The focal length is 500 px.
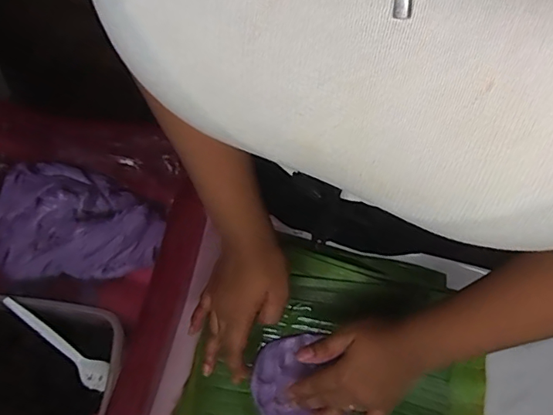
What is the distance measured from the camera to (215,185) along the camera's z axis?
0.42 meters

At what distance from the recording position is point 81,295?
1.904 feet

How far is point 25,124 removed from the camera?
0.54 m

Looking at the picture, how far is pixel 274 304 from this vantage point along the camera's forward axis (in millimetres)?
457

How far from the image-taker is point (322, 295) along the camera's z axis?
0.54 metres

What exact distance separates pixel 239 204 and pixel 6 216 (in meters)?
0.30

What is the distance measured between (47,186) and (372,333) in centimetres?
39.2

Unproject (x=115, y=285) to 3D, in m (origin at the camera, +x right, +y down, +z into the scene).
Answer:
(-0.181, 0.091, 0.587)

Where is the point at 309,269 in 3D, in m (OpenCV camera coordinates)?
(0.038, 0.069, 0.540)

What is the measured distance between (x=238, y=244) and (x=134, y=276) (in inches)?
7.91

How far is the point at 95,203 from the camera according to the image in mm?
587

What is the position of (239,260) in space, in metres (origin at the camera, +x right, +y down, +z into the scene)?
(-0.032, 0.049, 0.446)

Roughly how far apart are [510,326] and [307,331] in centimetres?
22.8

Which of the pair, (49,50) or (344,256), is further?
(49,50)

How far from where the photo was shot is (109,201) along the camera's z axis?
598 mm

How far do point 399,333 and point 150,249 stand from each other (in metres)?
0.30

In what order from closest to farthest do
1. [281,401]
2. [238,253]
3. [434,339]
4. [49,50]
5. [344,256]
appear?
[434,339], [238,253], [281,401], [344,256], [49,50]

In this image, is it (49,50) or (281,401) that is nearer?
(281,401)

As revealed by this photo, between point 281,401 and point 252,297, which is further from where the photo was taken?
point 281,401

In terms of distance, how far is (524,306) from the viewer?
329 millimetres

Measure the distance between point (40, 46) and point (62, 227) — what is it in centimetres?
93.4

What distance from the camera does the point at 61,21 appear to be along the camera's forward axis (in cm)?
139.1

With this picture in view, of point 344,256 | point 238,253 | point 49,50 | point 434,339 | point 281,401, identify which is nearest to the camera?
point 434,339
